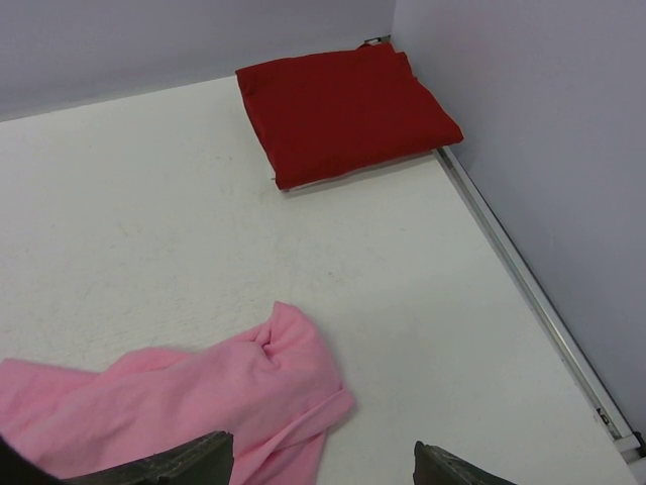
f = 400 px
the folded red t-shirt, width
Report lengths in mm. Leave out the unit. 212
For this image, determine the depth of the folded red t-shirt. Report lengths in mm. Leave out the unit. 457
